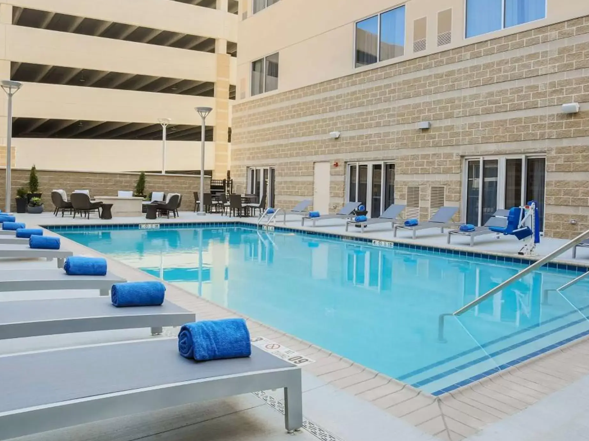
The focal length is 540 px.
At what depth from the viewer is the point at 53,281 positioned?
461 centimetres

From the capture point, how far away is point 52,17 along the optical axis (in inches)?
933

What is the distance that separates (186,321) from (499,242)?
9.03 metres

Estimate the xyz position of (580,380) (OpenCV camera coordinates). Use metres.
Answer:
(1.77, 0.99, 3.42)

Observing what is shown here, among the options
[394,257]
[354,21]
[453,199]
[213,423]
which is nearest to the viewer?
[213,423]

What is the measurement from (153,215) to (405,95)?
812 cm

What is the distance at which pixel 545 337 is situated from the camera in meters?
5.06

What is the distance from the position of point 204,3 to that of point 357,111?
15151 millimetres

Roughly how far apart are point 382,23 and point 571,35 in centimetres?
568

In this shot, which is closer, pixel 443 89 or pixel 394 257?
pixel 394 257

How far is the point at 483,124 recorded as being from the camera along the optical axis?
40.6 ft

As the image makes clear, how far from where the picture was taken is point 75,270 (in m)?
4.98

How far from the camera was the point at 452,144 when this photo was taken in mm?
13101

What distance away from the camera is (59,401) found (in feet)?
6.89

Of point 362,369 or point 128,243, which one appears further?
point 128,243

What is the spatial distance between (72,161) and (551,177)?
18674 mm

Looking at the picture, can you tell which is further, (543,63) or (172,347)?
(543,63)

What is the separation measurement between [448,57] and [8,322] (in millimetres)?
12209

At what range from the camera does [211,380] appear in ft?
7.87

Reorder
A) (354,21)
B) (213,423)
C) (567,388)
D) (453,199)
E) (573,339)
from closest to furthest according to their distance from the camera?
(213,423)
(567,388)
(573,339)
(453,199)
(354,21)

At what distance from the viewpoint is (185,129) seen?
89.5ft

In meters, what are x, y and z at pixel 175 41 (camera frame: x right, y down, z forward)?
(-6.21, -9.29, 27.48)

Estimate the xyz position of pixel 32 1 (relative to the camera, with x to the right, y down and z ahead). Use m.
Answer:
(-10.64, -8.88, 21.29)
